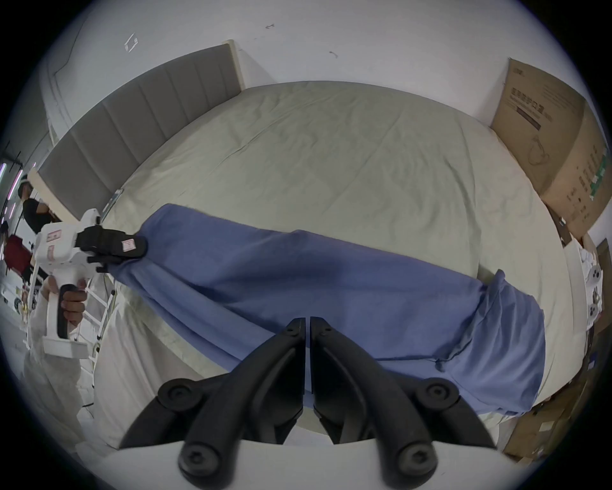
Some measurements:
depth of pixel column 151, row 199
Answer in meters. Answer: 0.316 m
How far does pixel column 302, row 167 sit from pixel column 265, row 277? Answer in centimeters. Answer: 19.8 cm
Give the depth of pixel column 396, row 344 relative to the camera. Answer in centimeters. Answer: 14.3 cm
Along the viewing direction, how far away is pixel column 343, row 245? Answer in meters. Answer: 0.201 m
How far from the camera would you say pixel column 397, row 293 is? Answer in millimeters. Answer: 169 mm
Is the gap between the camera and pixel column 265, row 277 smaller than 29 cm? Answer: yes
